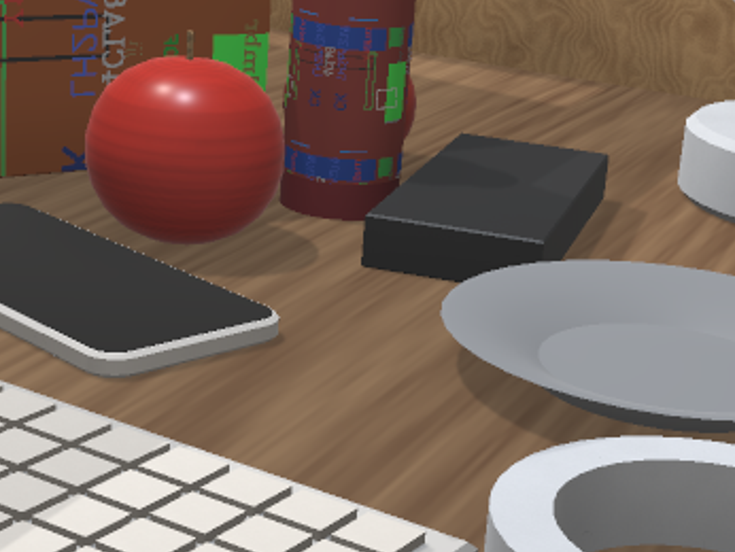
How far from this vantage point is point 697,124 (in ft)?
2.579

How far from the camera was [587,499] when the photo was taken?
0.441 metres

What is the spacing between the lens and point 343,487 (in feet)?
1.556

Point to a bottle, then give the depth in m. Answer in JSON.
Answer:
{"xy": [351, 24], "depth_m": 0.694}

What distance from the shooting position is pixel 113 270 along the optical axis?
608mm

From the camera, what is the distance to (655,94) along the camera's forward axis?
101.6 centimetres
